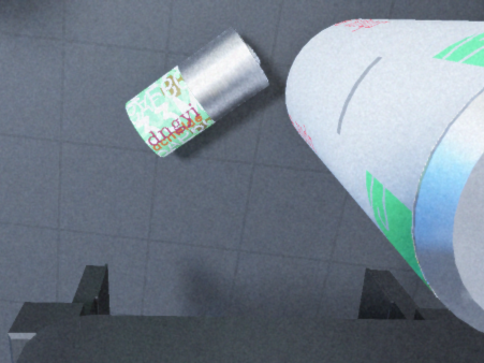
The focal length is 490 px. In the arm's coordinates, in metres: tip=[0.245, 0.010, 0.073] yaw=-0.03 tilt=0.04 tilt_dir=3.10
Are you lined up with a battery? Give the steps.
Battery: at (196, 92)
Going straight down, the gripper lands at: (225, 223)
Gap right in the picture ~ -0.014 m
Gap up in the picture ~ 0.062 m
Picture right, in the arm's axes = (cos(yaw), sin(yaw)) = (cos(-0.03), sin(-0.03)) = (1.000, -0.030)
Picture up, in the arm's axes = (-sin(yaw), cos(yaw)) = (0.030, 1.000)
Move = gap right * picture right + gap up * picture up = -0.014 * (1.000, -0.030) + 0.062 * (0.030, 1.000) = (-0.012, 0.062) m
New position = tip + move = (0.245, 0.010) + (-0.012, 0.062) = (0.233, 0.072) m
Distance to move = sqrt((-0.012)**2 + 0.062**2) = 0.063 m
Lined up (within 0.02 m)? 0.063 >= 0.02, so no
